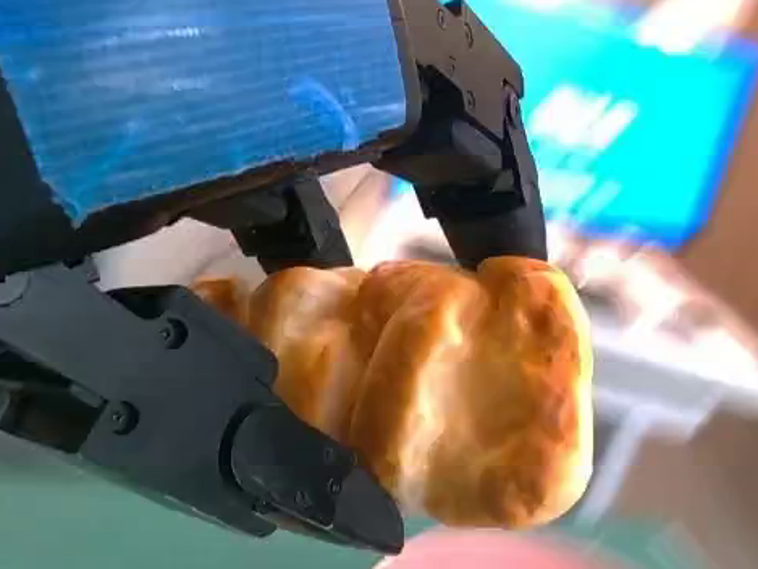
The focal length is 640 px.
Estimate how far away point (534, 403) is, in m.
0.127
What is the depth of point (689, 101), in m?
1.098
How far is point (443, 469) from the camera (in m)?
0.130
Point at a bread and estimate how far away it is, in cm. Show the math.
Pixel: (450, 374)
Opposite edges: (391, 262), (401, 504)
Apparent size = √((401 - 391)² + (504 - 262)²) = 242 px
True size ≈ 5.2 cm
Depth = focal length · true size / apparent size = 640 · 5.2 / 242 = 13.8 cm
